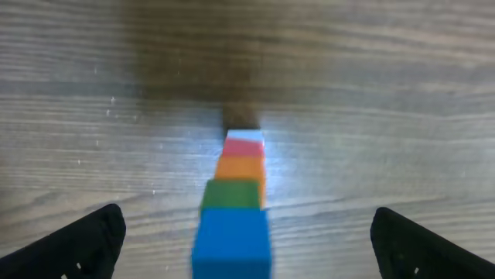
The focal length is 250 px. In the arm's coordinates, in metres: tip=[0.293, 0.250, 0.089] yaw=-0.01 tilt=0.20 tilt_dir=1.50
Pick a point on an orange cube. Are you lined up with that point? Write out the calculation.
Orange cube: pixel (241, 168)
Where the gripper would land: (247, 220)
Offset right in the picture ≈ -0.003 m
Offset up in the picture ≈ 0.006 m
Picture right, in the arm's axes = (cos(yaw), sin(yaw)) = (cos(-0.01), sin(-0.01)) = (1.000, -0.010)
Picture up, in the arm's axes = (-sin(yaw), cos(yaw)) = (0.010, 1.000)
Move = offset right * picture right + offset up * picture up = -0.003 * (1.000, -0.010) + 0.006 * (0.010, 1.000) = (-0.003, 0.006) m
New position = tip + move = (0.293, 0.250) + (-0.003, 0.006) = (0.290, 0.256) m
Distance to move = sqrt((-0.003)^2 + 0.006^2) = 0.007 m
Lined up (within 0.02 m)? 0.007 < 0.02, so yes
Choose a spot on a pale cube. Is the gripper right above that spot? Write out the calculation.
Pale cube: pixel (247, 137)
Where the gripper would land: (247, 220)
Offset right in the picture ≈ 0.000 m
Offset up in the picture ≈ 0.009 m
Picture right, in the arm's axes = (cos(yaw), sin(yaw)) = (cos(-0.01), sin(-0.01)) = (1.000, -0.010)
Picture up, in the arm's axes = (-sin(yaw), cos(yaw)) = (0.010, 1.000)
Move = offset right * picture right + offset up * picture up = 0.000 * (1.000, -0.010) + 0.009 * (0.010, 1.000) = (0.000, 0.009) m
New position = tip + move = (0.293, 0.250) + (0.000, 0.009) = (0.293, 0.259) m
Distance to move = sqrt(0.000^2 + 0.009^2) = 0.009 m
Lined up (within 0.02 m)? 0.009 < 0.02, so yes
